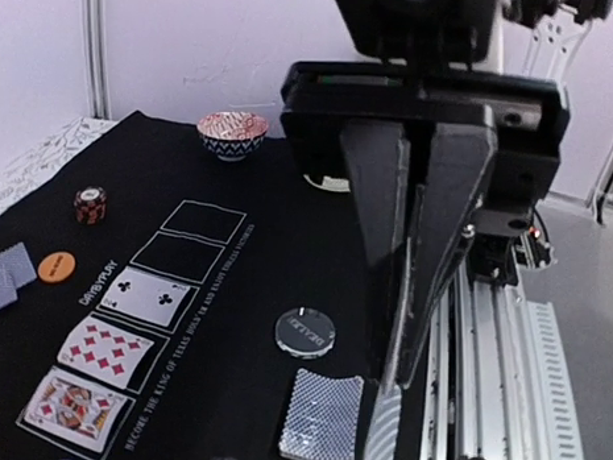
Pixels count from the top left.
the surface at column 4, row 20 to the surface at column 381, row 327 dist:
0.774 m.
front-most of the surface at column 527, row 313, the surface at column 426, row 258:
The surface at column 426, row 258.
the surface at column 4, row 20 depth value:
0.568 m.
